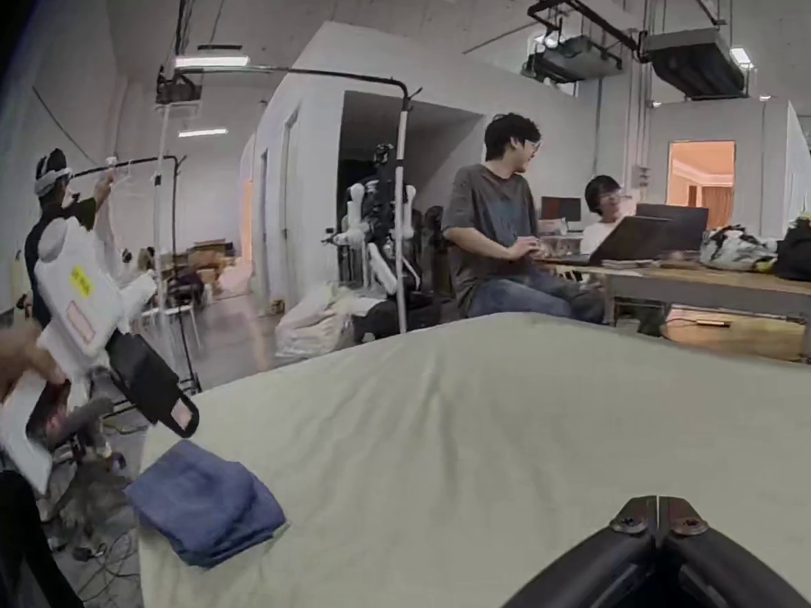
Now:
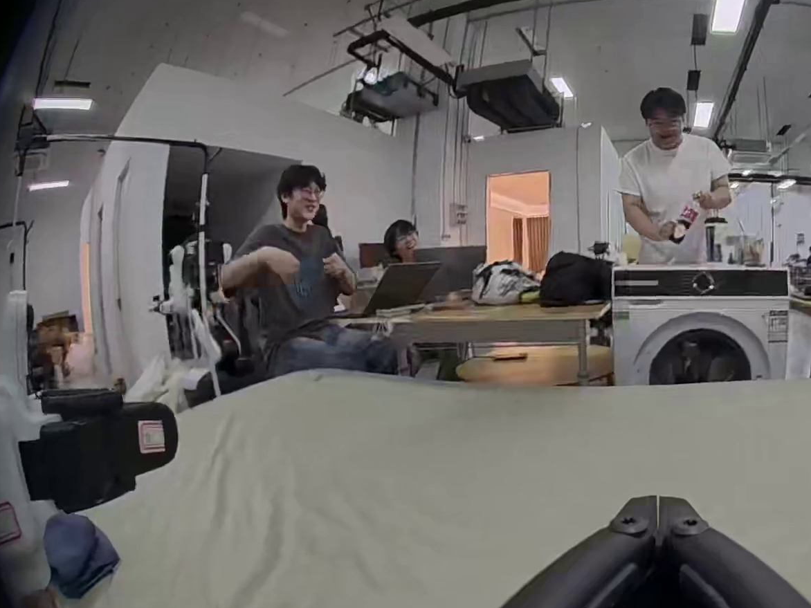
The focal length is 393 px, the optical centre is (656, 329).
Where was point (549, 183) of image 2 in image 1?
[734, 154]
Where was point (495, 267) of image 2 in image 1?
[729, 231]
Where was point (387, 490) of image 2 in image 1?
[680, 461]
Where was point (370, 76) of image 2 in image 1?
[551, 39]
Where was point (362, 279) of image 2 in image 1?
[544, 230]
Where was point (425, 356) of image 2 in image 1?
[621, 312]
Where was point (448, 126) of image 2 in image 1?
[631, 91]
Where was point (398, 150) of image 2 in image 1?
[580, 111]
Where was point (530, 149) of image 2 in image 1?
[715, 118]
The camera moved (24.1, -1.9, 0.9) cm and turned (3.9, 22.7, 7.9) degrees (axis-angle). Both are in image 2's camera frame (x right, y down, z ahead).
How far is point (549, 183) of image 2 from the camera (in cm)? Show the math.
In image 1: (734, 154)
Lens distortion: too large to triangulate
Depth ≈ 582.5 cm
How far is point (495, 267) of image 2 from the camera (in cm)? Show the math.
In image 1: (729, 231)
Lens distortion: too large to triangulate
Depth ≈ 123.7 cm
